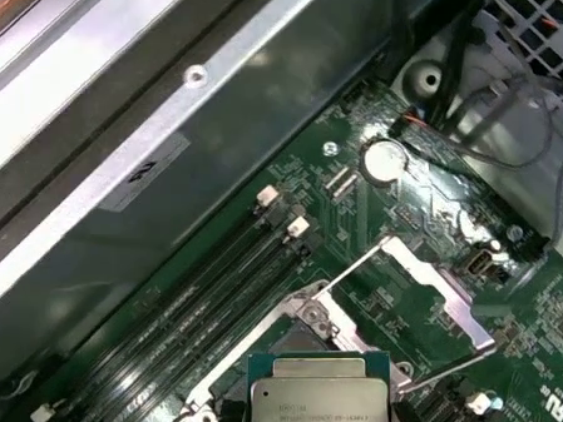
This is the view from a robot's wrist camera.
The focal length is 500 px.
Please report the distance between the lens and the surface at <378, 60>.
0.252 meters
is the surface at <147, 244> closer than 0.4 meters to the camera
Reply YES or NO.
YES
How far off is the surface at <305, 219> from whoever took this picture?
0.232 meters
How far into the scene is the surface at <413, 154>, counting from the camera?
0.249 meters
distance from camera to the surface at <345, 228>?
0.245 meters
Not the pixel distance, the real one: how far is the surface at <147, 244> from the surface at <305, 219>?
0.072 meters
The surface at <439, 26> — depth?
0.272 meters
